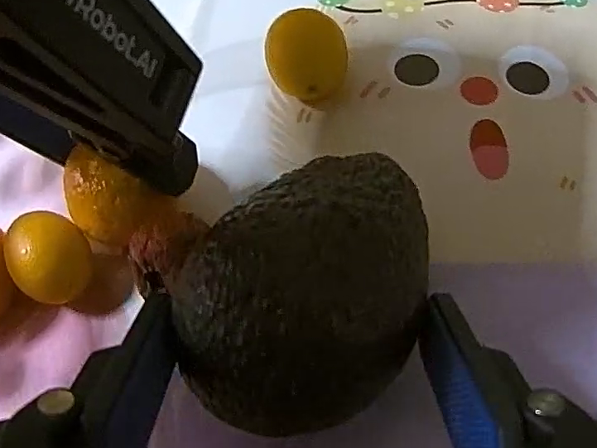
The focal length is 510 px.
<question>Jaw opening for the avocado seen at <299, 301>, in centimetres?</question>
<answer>I'd estimate 5.8 centimetres.</answer>
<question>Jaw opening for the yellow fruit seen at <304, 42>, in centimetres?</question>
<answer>I'd estimate 3.0 centimetres.</answer>
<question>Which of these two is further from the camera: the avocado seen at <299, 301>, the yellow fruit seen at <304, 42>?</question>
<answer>The yellow fruit is further away.</answer>
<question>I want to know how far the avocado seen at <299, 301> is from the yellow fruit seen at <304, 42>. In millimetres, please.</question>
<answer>Just about 105 millimetres.</answer>
